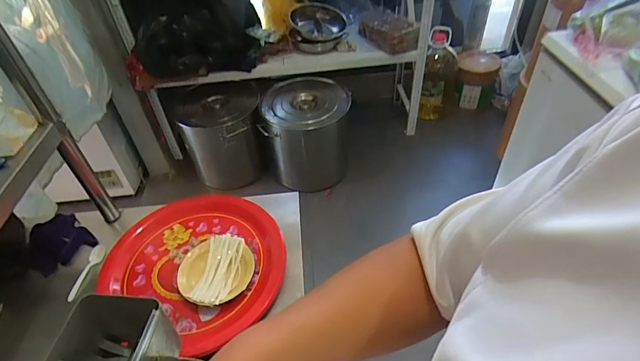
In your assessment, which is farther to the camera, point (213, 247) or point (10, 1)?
point (10, 1)

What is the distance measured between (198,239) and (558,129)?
1672mm

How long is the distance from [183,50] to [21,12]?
1.775 feet

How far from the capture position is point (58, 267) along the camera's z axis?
83.1 cm

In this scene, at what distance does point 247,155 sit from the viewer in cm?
192.8

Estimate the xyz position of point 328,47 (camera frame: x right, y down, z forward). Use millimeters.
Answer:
(45, -695, 2024)

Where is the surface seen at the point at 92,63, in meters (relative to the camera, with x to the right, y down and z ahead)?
(-0.901, -0.461, 1.501)

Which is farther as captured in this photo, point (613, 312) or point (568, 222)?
point (568, 222)

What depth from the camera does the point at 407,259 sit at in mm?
408

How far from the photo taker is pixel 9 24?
1127 mm

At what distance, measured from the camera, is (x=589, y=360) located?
0.185m

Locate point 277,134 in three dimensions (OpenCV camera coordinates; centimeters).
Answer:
(-19.8, -21.4, 178.3)

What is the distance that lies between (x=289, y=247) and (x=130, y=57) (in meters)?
1.248

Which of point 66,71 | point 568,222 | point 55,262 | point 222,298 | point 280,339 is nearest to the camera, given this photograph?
point 568,222

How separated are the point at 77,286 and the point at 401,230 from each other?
1.836m

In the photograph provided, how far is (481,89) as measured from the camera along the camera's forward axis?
8.672ft

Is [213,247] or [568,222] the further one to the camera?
[213,247]

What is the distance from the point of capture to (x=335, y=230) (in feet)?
6.864

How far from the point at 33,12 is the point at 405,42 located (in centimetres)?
173.7

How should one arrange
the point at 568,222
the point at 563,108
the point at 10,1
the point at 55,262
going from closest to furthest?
the point at 568,222 < the point at 55,262 < the point at 10,1 < the point at 563,108

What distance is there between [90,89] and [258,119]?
67.7 centimetres

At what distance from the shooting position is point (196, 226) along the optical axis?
34.54 inches

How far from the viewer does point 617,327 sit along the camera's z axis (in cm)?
18.3
